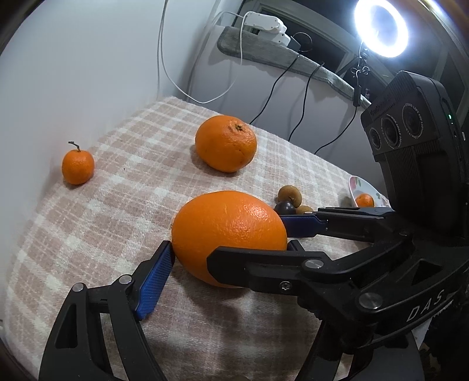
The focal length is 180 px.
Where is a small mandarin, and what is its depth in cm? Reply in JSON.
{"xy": [78, 167], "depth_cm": 12.0}
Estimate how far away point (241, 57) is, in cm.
36.3
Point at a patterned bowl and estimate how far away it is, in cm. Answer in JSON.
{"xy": [356, 186], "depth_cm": 27.9}
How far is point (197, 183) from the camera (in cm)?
18.3
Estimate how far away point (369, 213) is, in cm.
10.6
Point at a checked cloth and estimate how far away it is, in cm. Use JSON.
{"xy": [111, 211], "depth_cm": 12.8}
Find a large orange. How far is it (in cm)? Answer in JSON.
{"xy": [229, 231], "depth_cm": 9.5}
